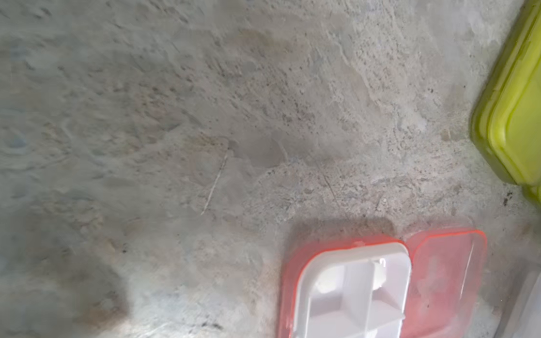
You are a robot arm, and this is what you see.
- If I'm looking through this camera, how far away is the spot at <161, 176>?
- Roughly 10.6 centimeters
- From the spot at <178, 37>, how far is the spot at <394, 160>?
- Roughly 10.6 centimeters
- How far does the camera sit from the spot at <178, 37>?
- Roughly 10.1 centimeters
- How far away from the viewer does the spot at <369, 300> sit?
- Roughly 14.6 centimeters
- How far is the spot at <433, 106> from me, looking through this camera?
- Roughly 15.7 centimeters
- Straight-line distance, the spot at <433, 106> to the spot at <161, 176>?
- Roughly 13.0 centimeters
